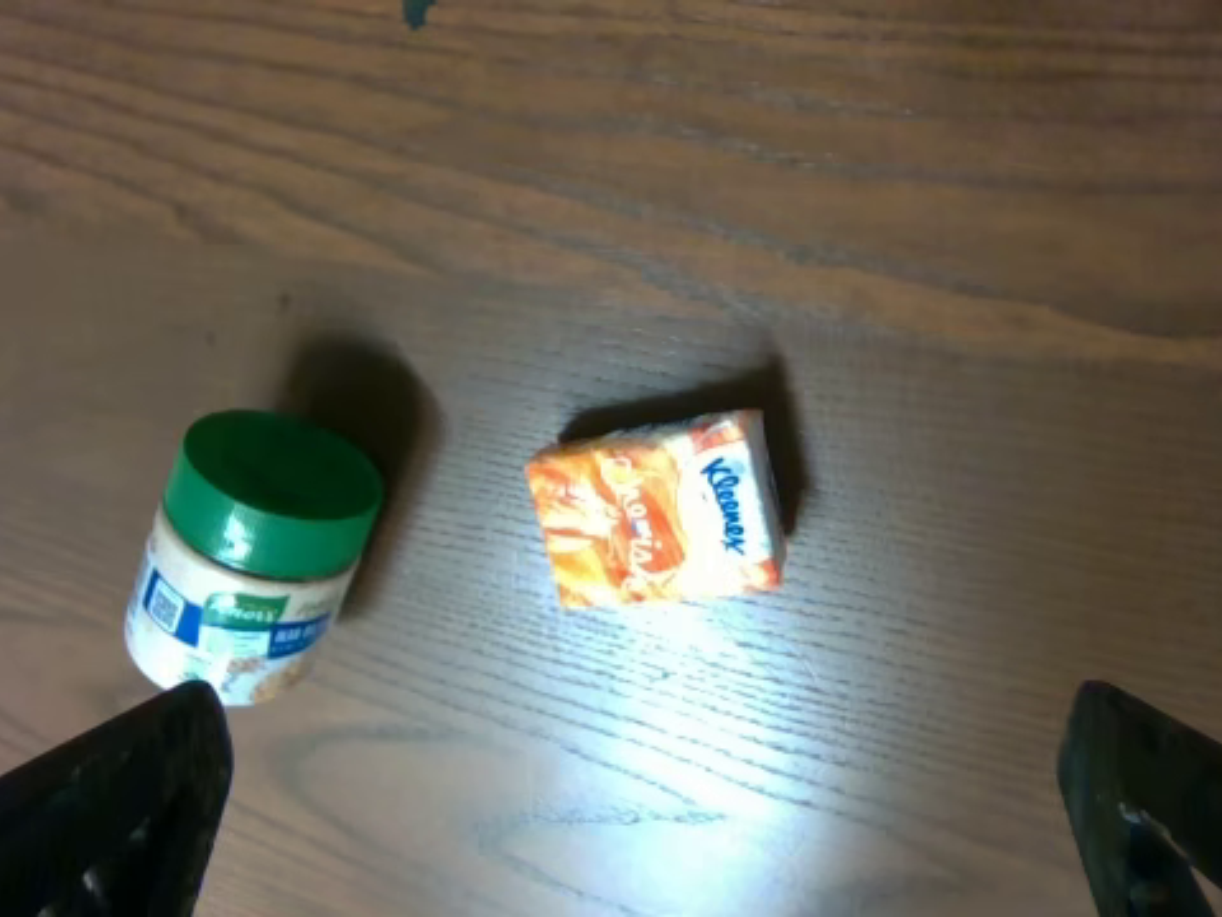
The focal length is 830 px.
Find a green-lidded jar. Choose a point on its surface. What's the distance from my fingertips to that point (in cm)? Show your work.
Where the fingertips would meet: at (631, 758), depth ≈ 9.5 cm
Green-lidded jar: at (271, 505), depth ≈ 25.5 cm
Ahead = object depth - fingertip depth = 25.5 - 9.5 = 16.0 cm
Right of the fingertips ≈ -11.2 cm
Down from the fingertips ≈ -1.9 cm
Total distance = √(ahead² + right² + down²) = √(16.0² + (-11.2)² + (-1.9)²) = 19.6 cm
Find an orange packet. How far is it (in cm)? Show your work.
Position in the image: (655, 497)
Edge pixels: (547, 539), (774, 495)
Apparent size = √((774 - 547)² + (539 - 495)²) = 231 px
Physical size ≈ 7.3 cm
Distance = focal length × physical size / apparent size = 830 × 7.3 / 231 = 26.2 cm
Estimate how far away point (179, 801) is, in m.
0.088
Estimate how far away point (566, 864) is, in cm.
33.1
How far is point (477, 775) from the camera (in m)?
0.332
